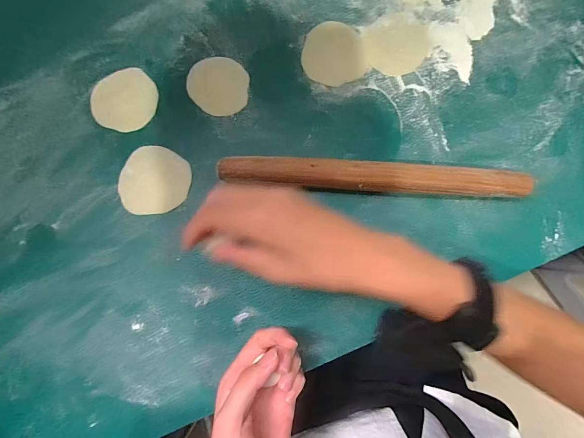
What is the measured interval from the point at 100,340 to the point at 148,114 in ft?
0.722

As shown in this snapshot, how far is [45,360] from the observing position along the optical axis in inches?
12.33

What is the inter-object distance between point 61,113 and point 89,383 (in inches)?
10.20

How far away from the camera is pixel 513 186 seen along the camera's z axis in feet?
0.949

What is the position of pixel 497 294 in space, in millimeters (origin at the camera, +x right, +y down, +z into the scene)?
(141, 52, 224)

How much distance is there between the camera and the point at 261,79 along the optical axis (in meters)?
0.330

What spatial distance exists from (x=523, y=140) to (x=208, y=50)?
0.322 m

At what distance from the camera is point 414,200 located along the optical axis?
310mm

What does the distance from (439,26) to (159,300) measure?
38.3 cm

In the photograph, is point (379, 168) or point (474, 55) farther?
point (474, 55)

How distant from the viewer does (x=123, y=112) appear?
329 millimetres

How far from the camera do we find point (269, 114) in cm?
32.5

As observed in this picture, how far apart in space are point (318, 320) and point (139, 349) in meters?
0.168

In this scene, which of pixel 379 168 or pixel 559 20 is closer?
pixel 379 168

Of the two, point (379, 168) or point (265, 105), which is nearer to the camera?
point (379, 168)

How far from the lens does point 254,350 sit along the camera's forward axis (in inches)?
10.34

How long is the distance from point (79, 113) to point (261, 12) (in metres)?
0.207

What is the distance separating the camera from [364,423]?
1.161 ft

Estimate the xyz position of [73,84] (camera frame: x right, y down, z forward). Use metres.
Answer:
(-0.216, -0.133, 0.336)

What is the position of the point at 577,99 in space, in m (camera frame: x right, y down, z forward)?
(0.280, -0.117, 0.318)

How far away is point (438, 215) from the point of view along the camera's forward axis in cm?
31.1
